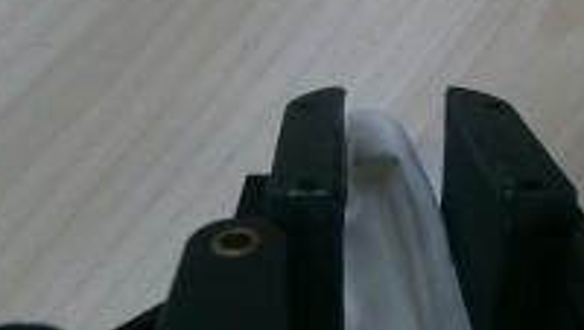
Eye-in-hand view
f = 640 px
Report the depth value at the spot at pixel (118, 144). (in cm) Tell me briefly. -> Maybe 17.8 centimetres.
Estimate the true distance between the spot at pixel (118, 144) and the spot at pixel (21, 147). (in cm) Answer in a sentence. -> I get 2.7 centimetres.
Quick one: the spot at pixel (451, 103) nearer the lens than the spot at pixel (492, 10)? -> yep
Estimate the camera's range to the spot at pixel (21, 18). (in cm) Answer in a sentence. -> The spot at pixel (21, 18) sits about 19.1 centimetres away.
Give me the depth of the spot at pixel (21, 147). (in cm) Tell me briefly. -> Depth: 18.1 centimetres.
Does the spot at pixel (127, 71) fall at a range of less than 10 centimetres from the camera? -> nope
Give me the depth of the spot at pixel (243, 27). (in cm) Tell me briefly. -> Close to 18.3 centimetres.
